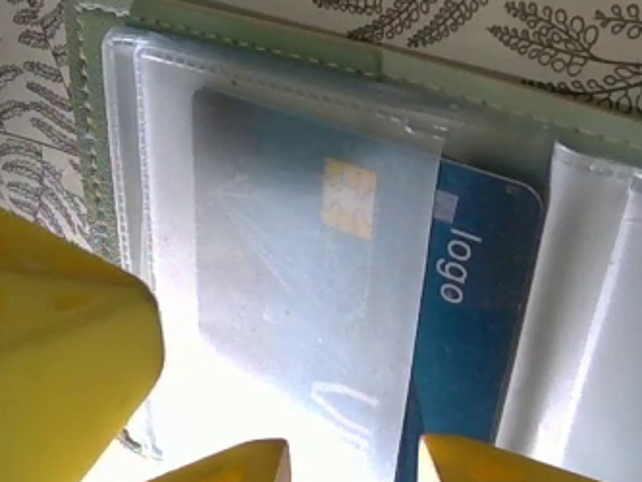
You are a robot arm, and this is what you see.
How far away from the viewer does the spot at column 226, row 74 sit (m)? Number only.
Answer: 0.114
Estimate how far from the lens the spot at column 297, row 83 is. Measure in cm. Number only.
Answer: 10.7
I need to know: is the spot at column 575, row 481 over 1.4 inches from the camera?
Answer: yep
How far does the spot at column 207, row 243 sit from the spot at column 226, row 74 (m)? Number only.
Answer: 0.032
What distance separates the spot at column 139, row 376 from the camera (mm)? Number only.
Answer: 115
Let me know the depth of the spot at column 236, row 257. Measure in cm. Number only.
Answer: 12.9
